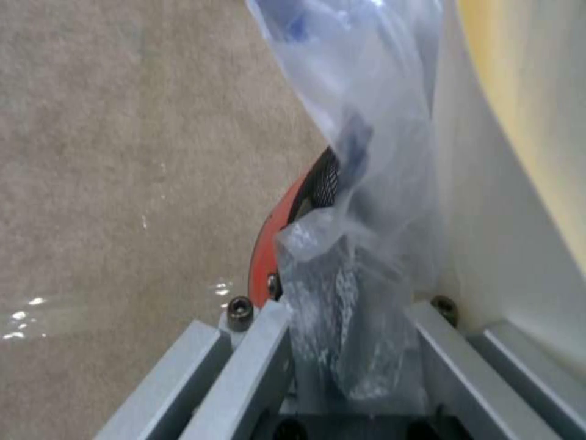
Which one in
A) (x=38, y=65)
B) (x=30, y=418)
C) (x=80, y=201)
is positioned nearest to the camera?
(x=30, y=418)

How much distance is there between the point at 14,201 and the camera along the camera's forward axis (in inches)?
16.47

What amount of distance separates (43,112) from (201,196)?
0.270 m

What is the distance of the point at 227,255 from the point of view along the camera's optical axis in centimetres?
49.0

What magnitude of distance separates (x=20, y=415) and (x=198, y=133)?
1.276 feet

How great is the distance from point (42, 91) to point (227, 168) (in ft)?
1.044

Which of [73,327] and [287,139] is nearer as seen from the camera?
[73,327]

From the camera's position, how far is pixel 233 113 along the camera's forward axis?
2.004 feet

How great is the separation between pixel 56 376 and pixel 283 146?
453 millimetres

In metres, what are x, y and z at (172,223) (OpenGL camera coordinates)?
(-0.193, -0.005, -0.481)

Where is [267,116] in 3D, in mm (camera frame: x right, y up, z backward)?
(-52, 164, -636)

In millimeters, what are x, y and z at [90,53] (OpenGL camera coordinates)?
(-378, 233, -555)

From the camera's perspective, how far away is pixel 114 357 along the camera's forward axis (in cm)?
38.9

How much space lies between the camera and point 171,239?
470 millimetres

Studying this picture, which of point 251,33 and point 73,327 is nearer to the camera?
point 73,327

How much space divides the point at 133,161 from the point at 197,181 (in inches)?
4.19

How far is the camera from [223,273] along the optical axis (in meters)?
0.476

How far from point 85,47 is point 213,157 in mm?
290

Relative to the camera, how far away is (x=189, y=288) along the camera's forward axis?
0.451 meters

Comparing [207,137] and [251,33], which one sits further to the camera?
[251,33]

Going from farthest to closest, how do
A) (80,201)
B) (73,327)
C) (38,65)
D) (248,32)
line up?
(248,32) > (38,65) > (80,201) > (73,327)

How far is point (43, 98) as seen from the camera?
0.491m

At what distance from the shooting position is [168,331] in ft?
1.377
